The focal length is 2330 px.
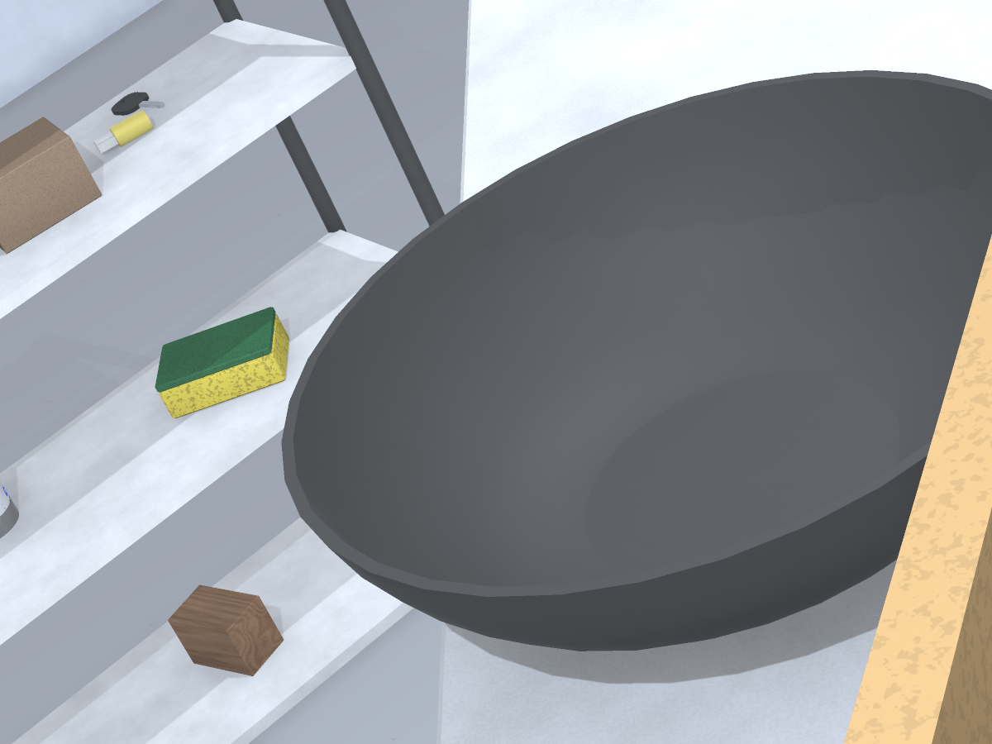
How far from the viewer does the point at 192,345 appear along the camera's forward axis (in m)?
1.834

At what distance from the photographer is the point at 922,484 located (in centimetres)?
34.5

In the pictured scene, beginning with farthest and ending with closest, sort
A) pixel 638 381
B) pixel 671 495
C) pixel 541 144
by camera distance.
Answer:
1. pixel 541 144
2. pixel 638 381
3. pixel 671 495

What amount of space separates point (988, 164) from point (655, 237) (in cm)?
9.6

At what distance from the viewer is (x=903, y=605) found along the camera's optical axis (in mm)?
325

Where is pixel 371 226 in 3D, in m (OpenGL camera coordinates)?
(-0.131, 0.152, -2.451)

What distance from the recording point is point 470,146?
2.525ft

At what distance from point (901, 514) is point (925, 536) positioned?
0.130 metres

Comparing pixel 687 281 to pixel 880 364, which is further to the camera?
pixel 687 281

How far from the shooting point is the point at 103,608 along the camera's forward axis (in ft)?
6.743

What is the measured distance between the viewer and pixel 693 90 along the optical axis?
0.742m

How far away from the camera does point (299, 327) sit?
186.2 centimetres

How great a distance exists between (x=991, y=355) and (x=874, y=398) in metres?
0.204

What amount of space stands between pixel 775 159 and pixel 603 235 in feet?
0.163

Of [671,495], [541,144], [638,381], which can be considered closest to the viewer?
[671,495]

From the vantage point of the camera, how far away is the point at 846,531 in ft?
1.507

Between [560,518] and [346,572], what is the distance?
1378 millimetres

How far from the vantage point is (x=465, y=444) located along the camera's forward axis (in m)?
0.592

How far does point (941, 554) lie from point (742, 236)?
0.290 metres

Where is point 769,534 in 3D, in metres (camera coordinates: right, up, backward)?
(0.053, -0.032, -0.455)

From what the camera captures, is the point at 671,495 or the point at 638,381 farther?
the point at 638,381

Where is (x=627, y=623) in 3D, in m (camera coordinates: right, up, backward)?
(0.027, -0.051, -0.472)
